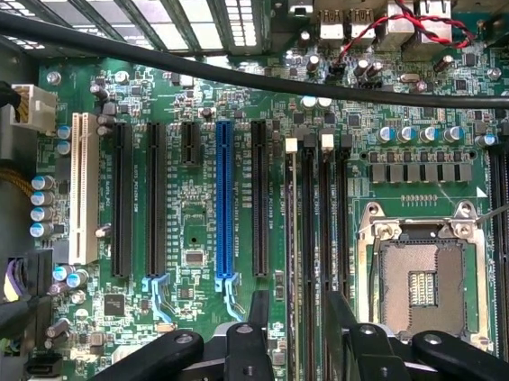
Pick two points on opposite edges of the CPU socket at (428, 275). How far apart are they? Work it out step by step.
Physical size ≈ 7.7 cm
Opposite edges: (356, 276), (485, 275)
Size in the image = √((485 - 356)² + (276 - 275)²) = 129 px
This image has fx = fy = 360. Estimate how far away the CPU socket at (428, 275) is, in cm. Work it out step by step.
Distance from the camera = focal length × physical size / size in the image = 360 × 7.7 / 129 = 21.5 cm
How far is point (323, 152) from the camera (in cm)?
20.5
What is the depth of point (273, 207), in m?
0.212
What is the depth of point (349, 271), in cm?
20.8
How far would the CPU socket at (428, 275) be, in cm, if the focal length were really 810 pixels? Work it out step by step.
Distance from the camera = focal length × physical size / size in the image = 810 × 7.7 / 129 = 48.3 cm
